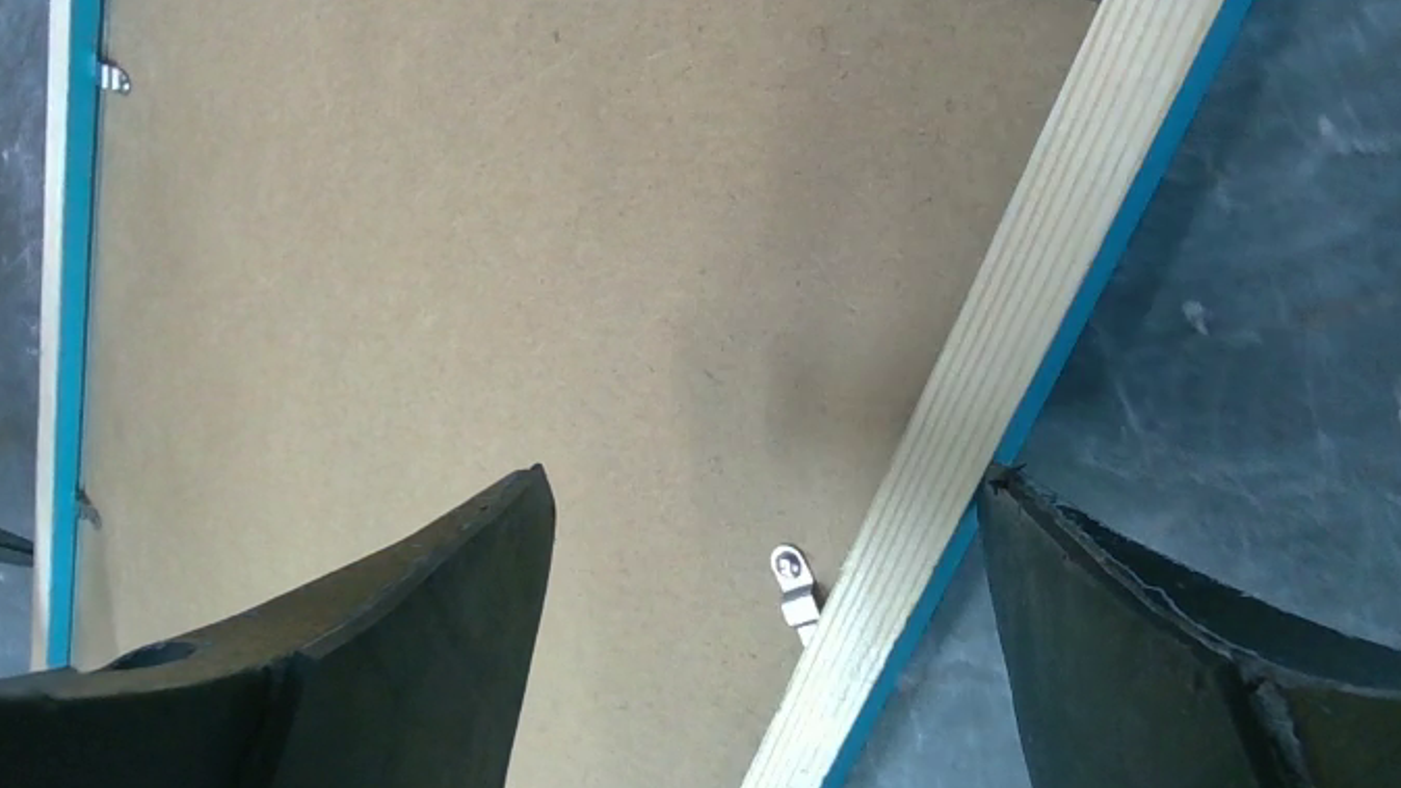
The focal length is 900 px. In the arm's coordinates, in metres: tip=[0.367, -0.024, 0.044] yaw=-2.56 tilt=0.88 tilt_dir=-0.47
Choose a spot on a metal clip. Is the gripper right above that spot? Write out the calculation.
Metal clip: pixel (792, 585)
Spot straight below the gripper: (856, 448)
Error right in the picture ≈ -0.015 m
Error up in the picture ≈ -0.031 m
Picture right, in the arm's axes = (cos(yaw), sin(yaw)) = (cos(-2.56), sin(-2.56)) = (-0.836, -0.549)
Picture up, in the arm's axes = (-sin(yaw), cos(yaw)) = (0.549, -0.836)
Move = error right × picture right + error up × picture up = -0.015 × (-0.836, -0.549) + (-0.031) × (0.549, -0.836) = (-0.004, 0.034) m
Goal = tip + move = (0.367, -0.024) + (-0.004, 0.034) = (0.363, 0.010) m
Distance to move = √((-0.004)² + 0.034²) = 0.034 m
Lined up (within 0.02 m)? 0.034 ≥ 0.02, so no
